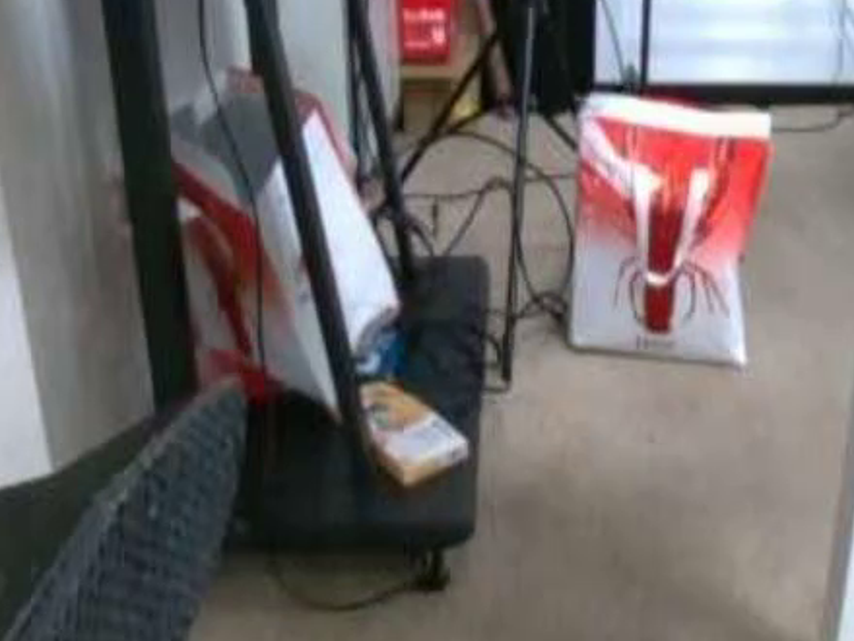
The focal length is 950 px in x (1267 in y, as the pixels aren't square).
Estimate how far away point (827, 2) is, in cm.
285.0
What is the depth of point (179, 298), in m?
1.026
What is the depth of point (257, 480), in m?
1.093
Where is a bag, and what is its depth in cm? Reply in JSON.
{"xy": [670, 177], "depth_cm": 145.6}
